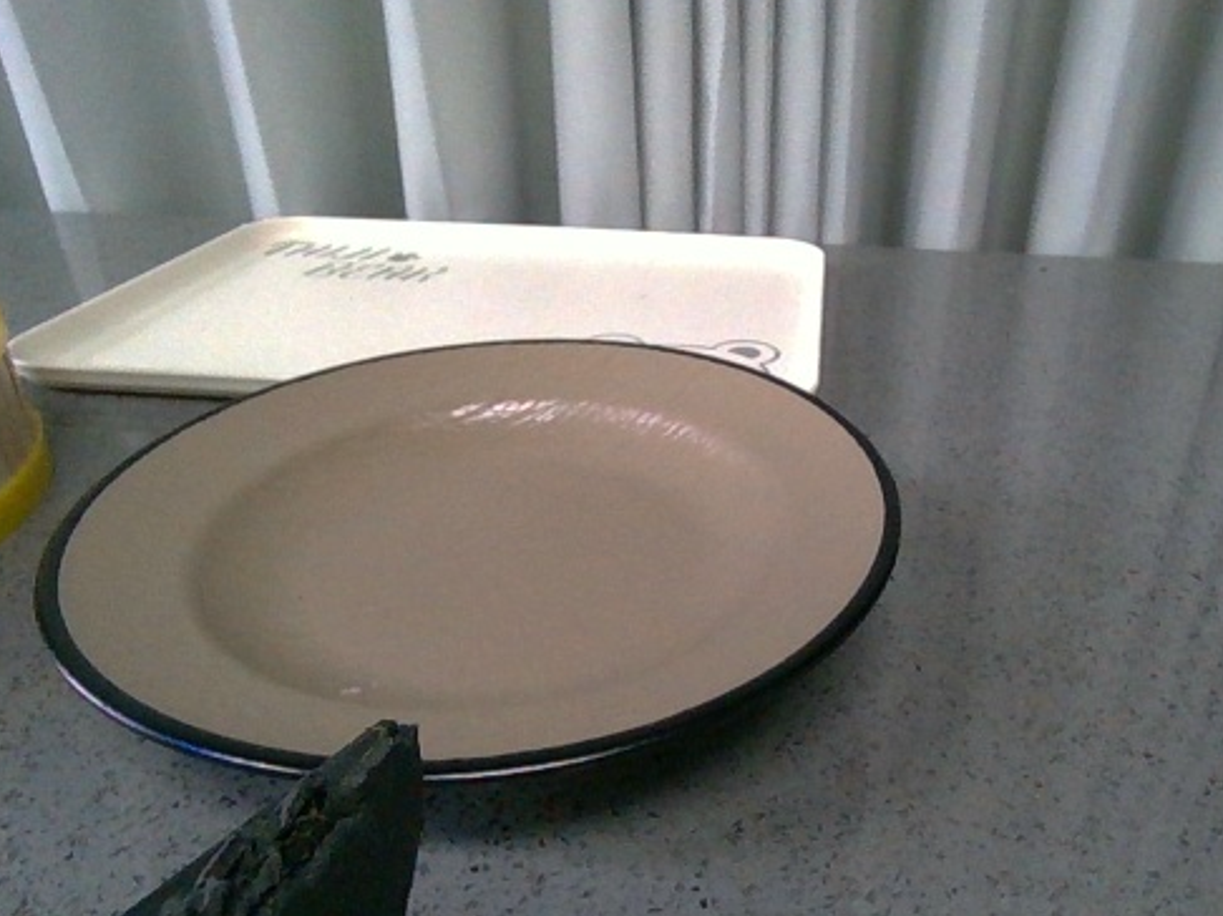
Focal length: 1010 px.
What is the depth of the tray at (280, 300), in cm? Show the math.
Real span ~ 39.8 cm
Edge pixels: (79, 306), (821, 303)
Span in pixels = sqrt((821 - 79)**2 + (306 - 303)**2) = 742 px
Depth = focal length * real span / span in pixels = 1010 * 39.8 / 742 = 54.2 cm
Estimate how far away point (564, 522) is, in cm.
32.2
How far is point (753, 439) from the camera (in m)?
0.33
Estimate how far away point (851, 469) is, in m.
0.30
